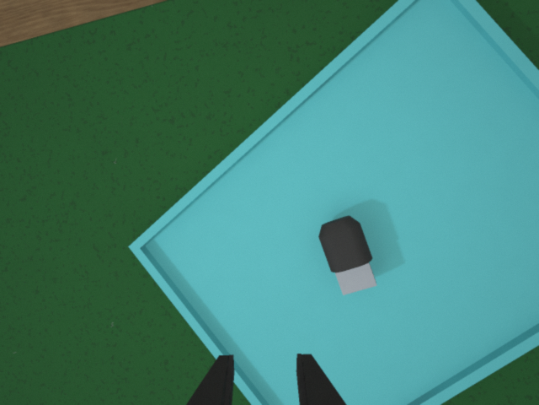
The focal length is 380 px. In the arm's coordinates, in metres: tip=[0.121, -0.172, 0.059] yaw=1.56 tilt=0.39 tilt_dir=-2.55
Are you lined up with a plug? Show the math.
Plug: at (348, 254)
Spot straight below the gripper: (311, 259)
Error right in the image ~ 0.024 m
Error up in the image ~ 0.008 m
Image right, in the arm's axes = (cos(yaw), sin(yaw)) = (cos(1.56), sin(1.56)) = (0.011, 1.000)
Image up, in the arm's axes = (-sin(yaw), cos(yaw)) = (-1.000, 0.011)
Move = error right * image right + error up * image up = 0.024 * (0.011, 1.000) + 0.008 * (-1.000, 0.011) = (-0.008, 0.024) m
Goal = tip + move = (0.121, -0.172) + (-0.008, 0.024) = (0.113, -0.148) m
Length of the move = sqrt((-0.008)**2 + 0.024**2) = 0.025 m
Lined up (within 0.02 m)? 0.025 >= 0.02, so no
